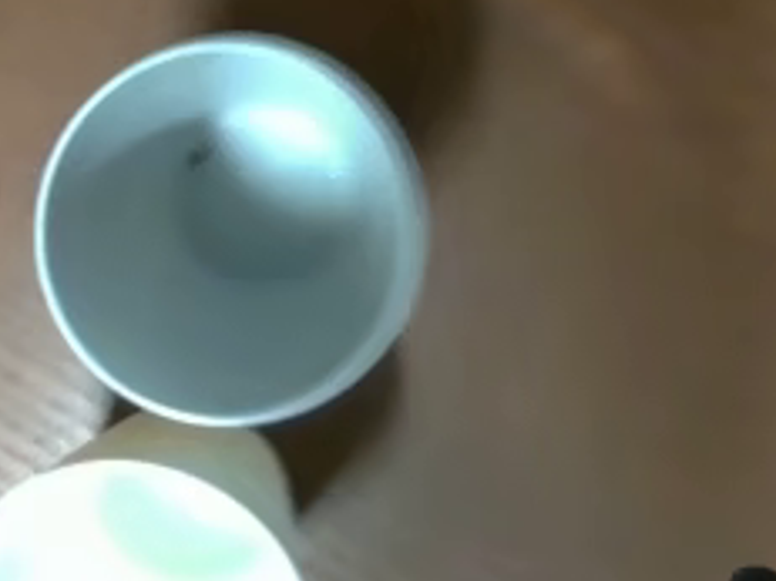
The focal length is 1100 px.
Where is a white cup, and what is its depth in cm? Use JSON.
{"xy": [230, 216], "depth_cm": 29.7}
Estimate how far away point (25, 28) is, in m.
0.296
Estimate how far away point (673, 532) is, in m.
0.304
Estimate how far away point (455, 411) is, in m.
0.303
